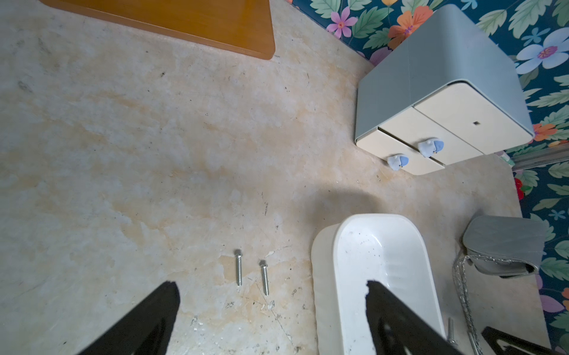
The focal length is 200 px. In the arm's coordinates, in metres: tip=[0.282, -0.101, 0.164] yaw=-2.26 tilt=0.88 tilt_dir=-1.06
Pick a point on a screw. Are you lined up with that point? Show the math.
Screw: at (263, 264)
Spot straight below the gripper: (222, 267)
Error right in the picture ≈ 0.049 m
Error up in the picture ≈ 0.002 m
Picture right, in the arm's axes = (cos(yaw), sin(yaw)) = (cos(-2.26), sin(-2.26)) = (-0.636, -0.772)
Picture up, in the arm's axes = (-sin(yaw), cos(yaw)) = (0.772, -0.636)
Move = error right · picture right + error up · picture up = 0.049 · (-0.636, -0.772) + 0.002 · (0.772, -0.636) = (-0.030, -0.039) m
Goal = tip + move = (0.282, -0.101) + (-0.030, -0.039) = (0.252, -0.140) m
Length of the move = √((-0.030)² + (-0.039)²) = 0.049 m
Lined up (within 0.02 m)? 0.049 ≥ 0.02, so no
